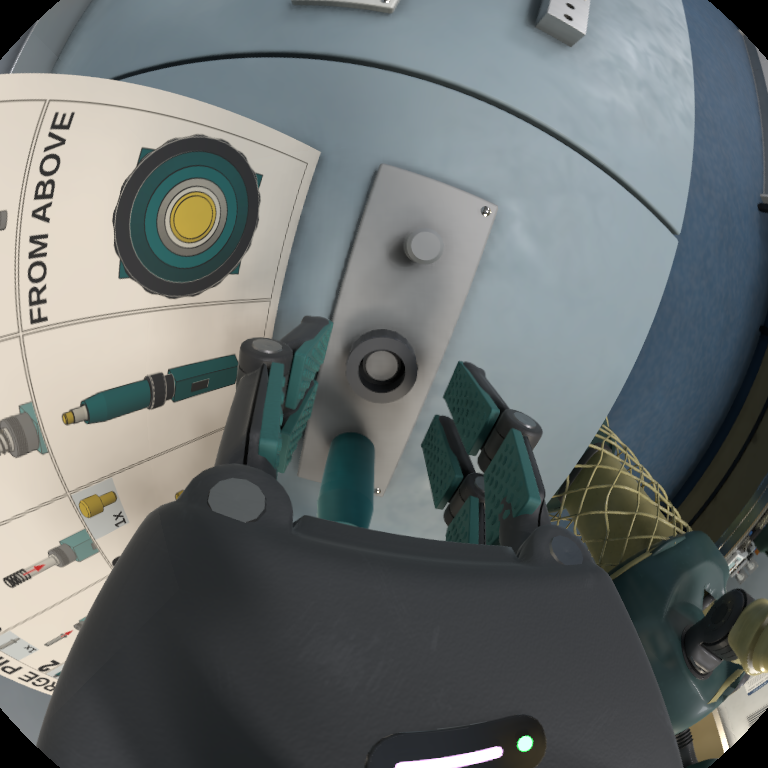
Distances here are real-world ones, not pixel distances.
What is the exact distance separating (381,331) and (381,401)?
0.130 ft

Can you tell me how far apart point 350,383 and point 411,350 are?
0.038m

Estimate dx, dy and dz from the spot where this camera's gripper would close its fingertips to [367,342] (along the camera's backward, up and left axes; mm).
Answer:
(-28, 31, 7)

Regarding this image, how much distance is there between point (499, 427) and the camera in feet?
0.310

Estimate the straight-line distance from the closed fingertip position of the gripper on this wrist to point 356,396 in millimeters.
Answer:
63

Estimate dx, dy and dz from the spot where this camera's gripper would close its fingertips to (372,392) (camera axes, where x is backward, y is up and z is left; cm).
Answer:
(-4.1, 0.4, 0.5)

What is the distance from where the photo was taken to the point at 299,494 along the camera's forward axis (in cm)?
23.8

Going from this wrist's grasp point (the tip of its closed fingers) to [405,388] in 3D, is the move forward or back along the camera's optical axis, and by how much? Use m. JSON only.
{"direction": "forward", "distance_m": 0.040}

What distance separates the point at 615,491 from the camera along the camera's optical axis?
2.507 feet

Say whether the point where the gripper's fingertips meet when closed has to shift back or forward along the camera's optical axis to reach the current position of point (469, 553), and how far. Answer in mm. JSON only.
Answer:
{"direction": "back", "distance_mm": 86}

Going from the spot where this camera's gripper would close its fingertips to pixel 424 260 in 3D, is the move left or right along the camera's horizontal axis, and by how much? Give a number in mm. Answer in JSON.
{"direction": "right", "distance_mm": 21}

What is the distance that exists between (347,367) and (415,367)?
0.121 ft

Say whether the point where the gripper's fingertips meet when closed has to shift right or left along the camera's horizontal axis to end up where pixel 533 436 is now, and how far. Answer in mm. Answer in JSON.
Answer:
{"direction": "right", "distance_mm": 49}

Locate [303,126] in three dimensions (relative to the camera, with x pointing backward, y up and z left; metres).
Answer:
(-0.126, 0.148, 0.046)

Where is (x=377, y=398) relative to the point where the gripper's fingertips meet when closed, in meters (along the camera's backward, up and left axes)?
(-0.042, 0.001, 0.002)

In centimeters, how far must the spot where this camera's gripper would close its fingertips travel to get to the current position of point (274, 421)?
7.6

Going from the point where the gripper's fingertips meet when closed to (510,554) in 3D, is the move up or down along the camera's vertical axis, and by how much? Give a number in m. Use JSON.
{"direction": "down", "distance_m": 0.021}

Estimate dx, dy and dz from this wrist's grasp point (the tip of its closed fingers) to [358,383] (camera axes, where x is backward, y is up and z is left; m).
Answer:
(-0.038, 0.009, 0.013)

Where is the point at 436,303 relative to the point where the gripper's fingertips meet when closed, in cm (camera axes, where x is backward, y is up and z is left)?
(-3.6, 5.5, -3.1)

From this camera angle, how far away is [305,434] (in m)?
0.203
